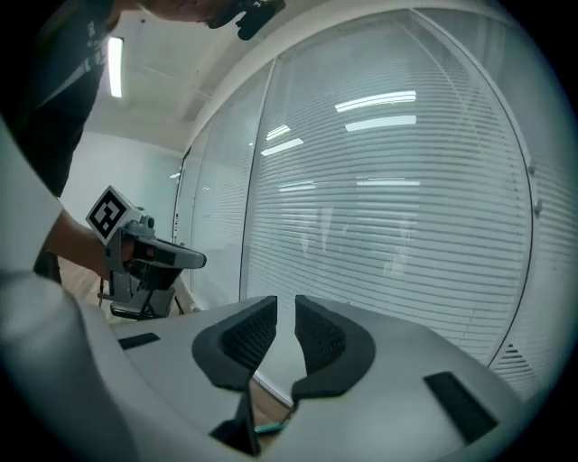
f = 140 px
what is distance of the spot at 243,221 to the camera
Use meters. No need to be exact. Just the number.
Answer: 0.77
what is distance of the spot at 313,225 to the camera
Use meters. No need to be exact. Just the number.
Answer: 0.50
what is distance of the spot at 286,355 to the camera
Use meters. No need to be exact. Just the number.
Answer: 0.55
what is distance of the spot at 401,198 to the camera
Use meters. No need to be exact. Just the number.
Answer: 0.32
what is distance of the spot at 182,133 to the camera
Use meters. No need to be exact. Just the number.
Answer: 2.78
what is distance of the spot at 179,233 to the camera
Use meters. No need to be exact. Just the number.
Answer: 2.08
